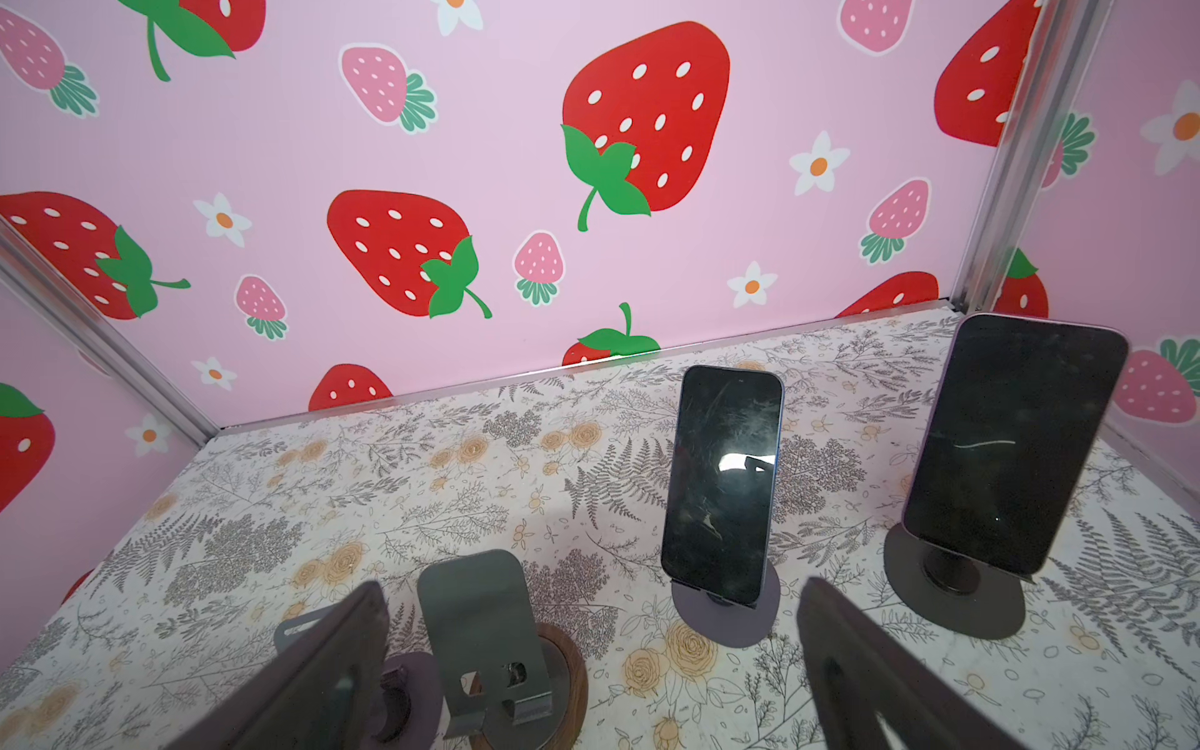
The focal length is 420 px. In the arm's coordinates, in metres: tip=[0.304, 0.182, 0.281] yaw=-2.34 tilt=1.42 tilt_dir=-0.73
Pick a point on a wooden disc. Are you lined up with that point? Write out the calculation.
Wooden disc: pixel (556, 634)
Where the gripper would land if lowered vertically: below the image
Gap right in the image ≈ -0.090 m
Gap up in the image ≈ 0.112 m
Image right, in the arm's axes = (cos(yaw), sin(yaw)) = (cos(-2.34), sin(-2.34)) = (-0.696, -0.718)
Image up, in the arm's axes = (-sin(yaw), cos(yaw)) = (0.718, -0.696)
Move = gap right * image right + gap up * image up = -0.090 * (-0.696, -0.718) + 0.112 * (0.718, -0.696) = (0.143, -0.013) m
New position = tip + move = (0.304, 0.182) + (0.143, -0.013) = (0.447, 0.169) m
Distance to move = sqrt(0.143^2 + (-0.013)^2) = 0.144 m
Lined up (within 0.02 m)? 0.144 >= 0.02, so no
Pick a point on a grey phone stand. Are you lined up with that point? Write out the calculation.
Grey phone stand: pixel (514, 665)
Where the gripper would land if lowered vertically: below the image
Gap right in the image ≈ -0.098 m
Gap up in the image ≈ 0.069 m
Image right, in the arm's axes = (cos(yaw), sin(yaw)) = (cos(-2.34), sin(-2.34)) = (-0.696, -0.718)
Image up, in the arm's axes = (-sin(yaw), cos(yaw)) = (0.718, -0.696)
Move = gap right * image right + gap up * image up = -0.098 * (-0.696, -0.718) + 0.069 * (0.718, -0.696) = (0.118, 0.022) m
New position = tip + move = (0.304, 0.182) + (0.118, 0.022) = (0.422, 0.204) m
Distance to move = sqrt(0.118^2 + 0.022^2) = 0.120 m
Lined up (within 0.02 m)? 0.120 >= 0.02, so no
